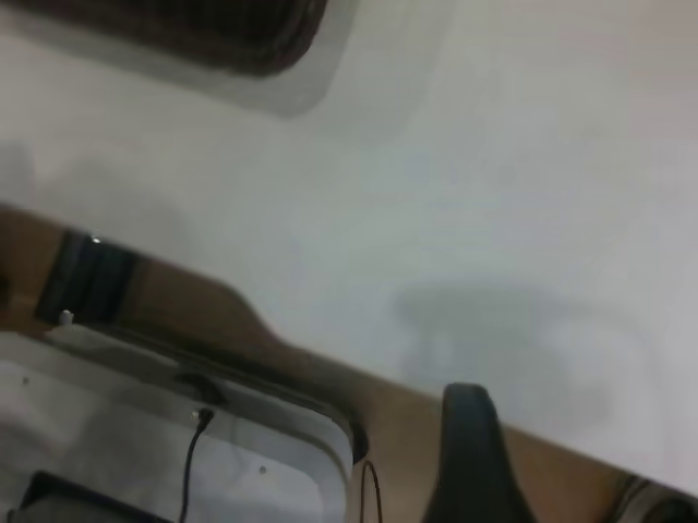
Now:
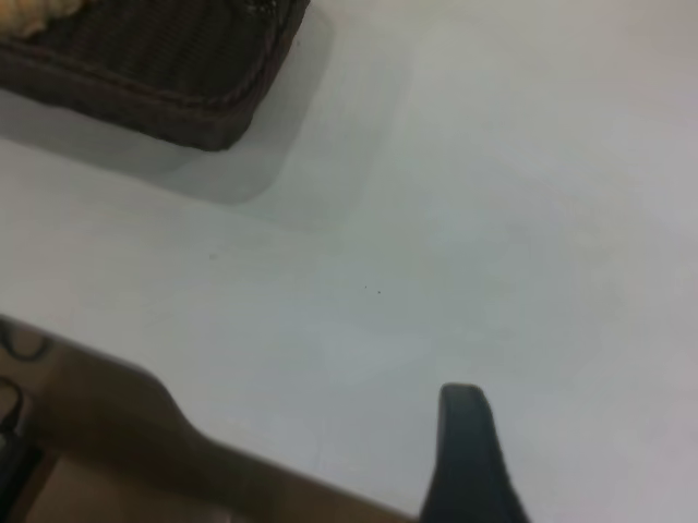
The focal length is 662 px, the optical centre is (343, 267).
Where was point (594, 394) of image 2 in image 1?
[649, 309]
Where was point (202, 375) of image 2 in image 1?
[277, 293]
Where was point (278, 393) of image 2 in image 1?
[346, 310]
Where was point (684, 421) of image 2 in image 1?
out of view
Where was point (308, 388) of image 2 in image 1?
[373, 305]
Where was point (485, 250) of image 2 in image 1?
[554, 158]
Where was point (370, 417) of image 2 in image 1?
[430, 332]
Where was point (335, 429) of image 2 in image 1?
[398, 342]
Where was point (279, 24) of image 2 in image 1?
out of view
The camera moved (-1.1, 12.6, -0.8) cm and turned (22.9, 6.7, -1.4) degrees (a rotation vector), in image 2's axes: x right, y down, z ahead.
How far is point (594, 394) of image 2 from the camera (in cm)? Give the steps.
In image 1: (649, 309)
Lens distortion: small
Without the rotation = (649, 309) rotated by (-22.9, -6.7, 1.4) degrees = (583, 596)
Disparity in y = 596 - 394 = 202 px
Pixels from centre = 596 - 267 = 329 px
Depth = (focal length · move down - pixels from centre · move ahead) / disparity = (662 · 12.6 - 329 · (-0.8)) / 202 = (8341.2 - (-263.2)) / 202 = 8604.4 / 202 = 42.6 cm
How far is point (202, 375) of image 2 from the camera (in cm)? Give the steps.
In image 1: (277, 293)
Lens distortion: small
Without the rotation = (277, 293) rotated by (-22.9, -6.7, 1.4) degrees = (181, 579)
Disparity in y = 579 - 375 = 204 px
Pixels from centre = 579 - 267 = 312 px
Depth = (focal length · move down - pixels from centre · move ahead) / disparity = (662 · 12.6 - 312 · (-0.8)) / 204 = (8341.2 - (-249.6)) / 204 = 8590.8 / 204 = 42.1 cm
